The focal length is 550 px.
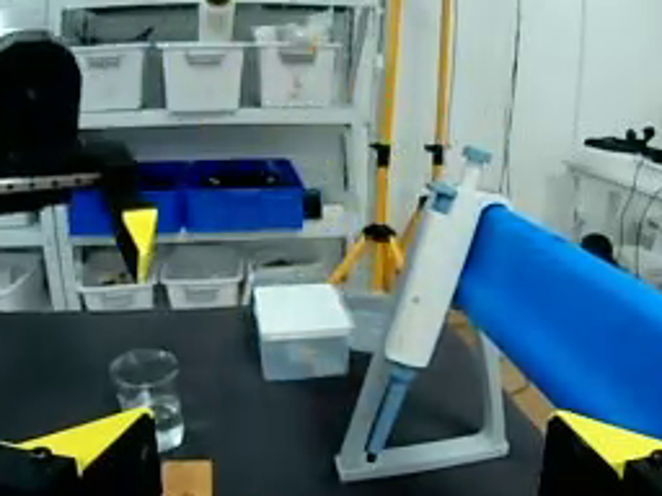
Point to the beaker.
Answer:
[146,391]

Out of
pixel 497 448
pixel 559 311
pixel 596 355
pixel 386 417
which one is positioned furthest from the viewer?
pixel 497 448

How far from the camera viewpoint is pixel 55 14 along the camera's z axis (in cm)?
156.8

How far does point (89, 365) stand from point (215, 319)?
0.660 feet

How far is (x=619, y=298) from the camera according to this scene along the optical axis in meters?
0.205

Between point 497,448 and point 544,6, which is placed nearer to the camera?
point 497,448

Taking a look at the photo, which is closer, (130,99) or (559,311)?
(559,311)

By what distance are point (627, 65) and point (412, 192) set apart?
147.6 cm

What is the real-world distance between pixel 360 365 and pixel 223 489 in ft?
0.841

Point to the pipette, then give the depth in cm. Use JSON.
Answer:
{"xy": [412, 303], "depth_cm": 33.7}

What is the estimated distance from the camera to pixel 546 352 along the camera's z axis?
243mm

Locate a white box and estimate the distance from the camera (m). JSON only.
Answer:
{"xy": [301, 329], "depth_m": 0.606}

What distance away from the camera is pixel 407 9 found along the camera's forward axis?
226.1 centimetres

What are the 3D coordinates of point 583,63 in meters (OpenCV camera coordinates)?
(1.330, -0.975, 2.553)

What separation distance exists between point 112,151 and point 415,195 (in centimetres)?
229.2

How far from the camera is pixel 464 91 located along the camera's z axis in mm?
2467

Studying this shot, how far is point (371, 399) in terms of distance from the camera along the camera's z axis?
0.442 meters

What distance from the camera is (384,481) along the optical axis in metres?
0.458

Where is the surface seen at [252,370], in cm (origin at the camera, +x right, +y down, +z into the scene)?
(-9.5, 14.7, 63.9)

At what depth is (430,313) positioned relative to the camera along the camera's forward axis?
0.337 m
